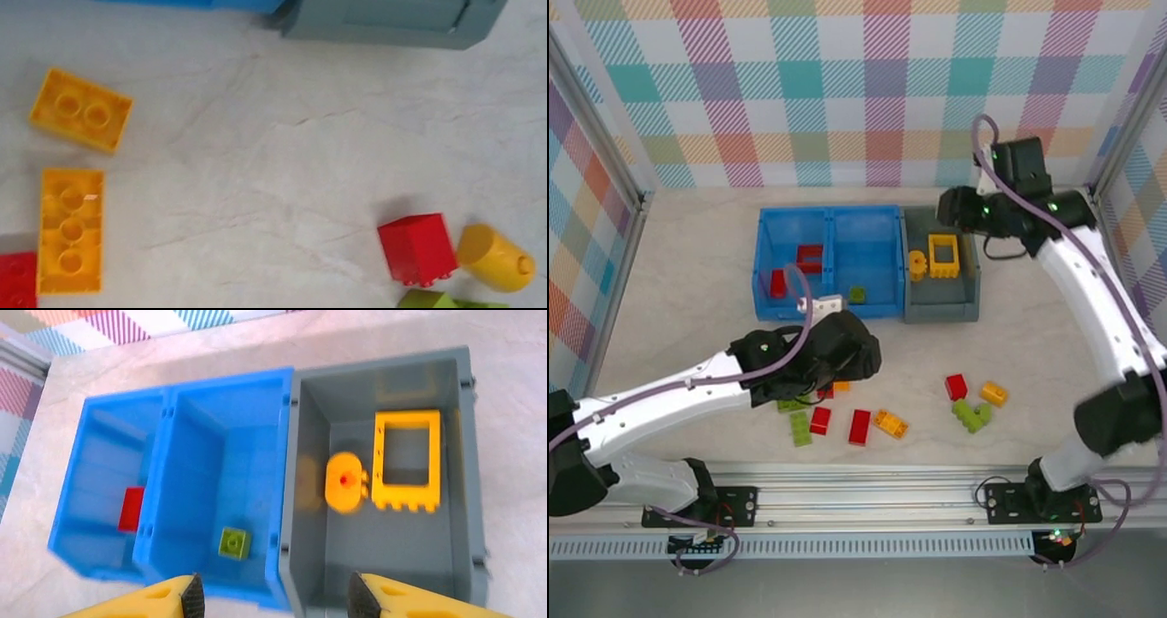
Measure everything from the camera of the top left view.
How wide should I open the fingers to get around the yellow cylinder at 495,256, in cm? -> About 3.4 centimetres, judging by the image.
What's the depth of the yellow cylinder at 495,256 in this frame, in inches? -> Approximately 12.6 inches.
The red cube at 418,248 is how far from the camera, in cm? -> Around 29.6 centimetres.
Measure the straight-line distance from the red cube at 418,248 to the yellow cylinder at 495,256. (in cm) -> 7.0 centimetres
